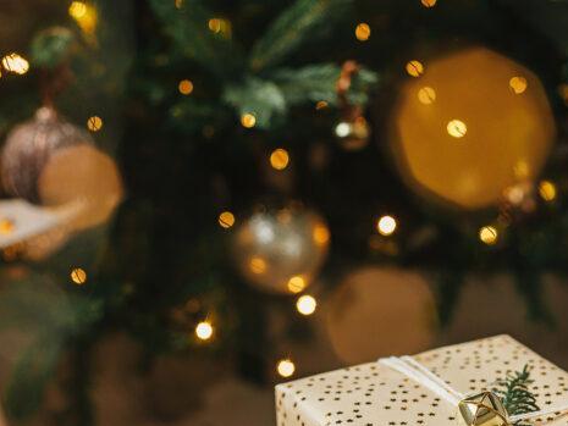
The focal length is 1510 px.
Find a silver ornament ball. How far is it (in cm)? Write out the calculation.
Pixel: (281, 245)
Edge pixels: (240, 272), (323, 217)
Apparent size = sqrt((323 - 240)^2 + (272 - 217)^2) = 100 px
Real size ≈ 7.8 cm
Depth = focal length * real size / apparent size = 1510 * 7.8 / 100 = 117.8 cm
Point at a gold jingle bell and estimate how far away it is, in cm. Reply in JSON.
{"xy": [484, 418], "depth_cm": 85.1}
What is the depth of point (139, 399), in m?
1.489
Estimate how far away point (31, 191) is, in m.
1.106
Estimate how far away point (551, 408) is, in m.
0.886
